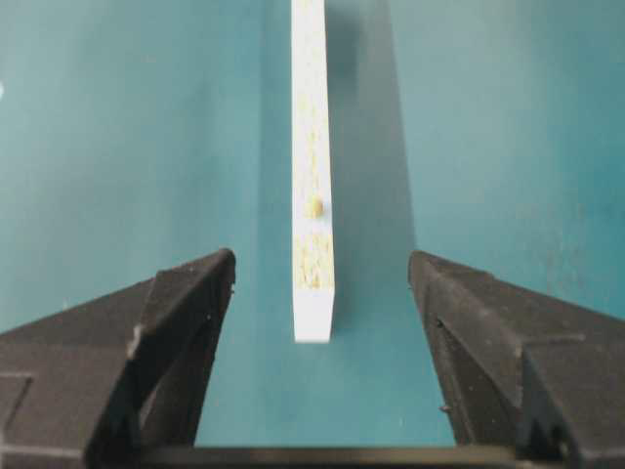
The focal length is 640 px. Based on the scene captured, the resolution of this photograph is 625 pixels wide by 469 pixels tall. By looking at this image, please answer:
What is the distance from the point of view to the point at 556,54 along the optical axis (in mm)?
363

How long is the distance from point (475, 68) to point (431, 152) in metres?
0.068

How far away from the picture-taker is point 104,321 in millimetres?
91

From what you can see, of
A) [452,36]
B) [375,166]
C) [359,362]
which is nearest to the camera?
[359,362]

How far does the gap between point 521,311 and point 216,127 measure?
0.875 feet

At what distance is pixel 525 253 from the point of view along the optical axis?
29.5 centimetres

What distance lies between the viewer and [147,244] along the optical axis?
302mm

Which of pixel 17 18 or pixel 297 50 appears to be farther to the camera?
pixel 17 18

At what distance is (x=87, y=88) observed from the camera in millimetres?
356

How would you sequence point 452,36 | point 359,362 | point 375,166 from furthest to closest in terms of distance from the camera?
point 452,36
point 375,166
point 359,362

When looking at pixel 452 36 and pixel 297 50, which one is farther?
pixel 452 36

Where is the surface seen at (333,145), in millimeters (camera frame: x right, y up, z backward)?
(13, 51, -330)

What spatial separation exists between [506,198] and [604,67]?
0.371 ft

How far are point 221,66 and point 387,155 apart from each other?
0.112 meters

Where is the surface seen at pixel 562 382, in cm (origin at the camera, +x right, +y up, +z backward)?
(3.0, -1.7, -7.6)

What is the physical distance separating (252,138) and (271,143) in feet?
0.036

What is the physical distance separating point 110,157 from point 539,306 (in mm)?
275

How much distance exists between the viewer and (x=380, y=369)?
0.267 meters

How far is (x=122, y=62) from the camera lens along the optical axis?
0.366 m

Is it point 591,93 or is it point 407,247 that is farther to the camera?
point 591,93

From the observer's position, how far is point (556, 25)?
375mm

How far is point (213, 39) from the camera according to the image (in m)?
0.374

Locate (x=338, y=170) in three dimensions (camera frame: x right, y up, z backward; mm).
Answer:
(15, 37, -322)
